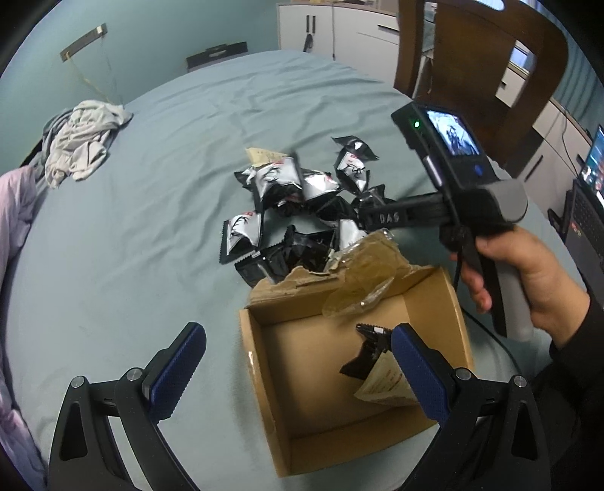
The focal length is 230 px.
(1) How long would a straight line from the surface at <367, 83> to the surface at <378, 436> be? No need to be exact. Spell it out.
Solution: Seven hundred twenty-three millimetres.
(2) How long would a straight line from the surface at <377, 295> to the surface at <465, 136> be? No need to be exact. Spell it out.
Solution: One hundred sixty-eight millimetres.
(3) How long would a straight line from the surface at <282, 265> to the surface at <229, 235> be? No need to be exact. Spell it out.
Solution: Seventy-six millimetres.
(4) Of the two, the surface at <367, 83> and the surface at <347, 355>, which is closest to the camera?
Solution: The surface at <347, 355>.
(5) is the surface at <378, 436> further away than 60 millimetres from cam
Reply YES or NO.
Solution: YES.
(6) how far away is the surface at <282, 265> from the camera in this shot
No need to be exact. Spell it out.
Solution: Two hundred thirty millimetres.
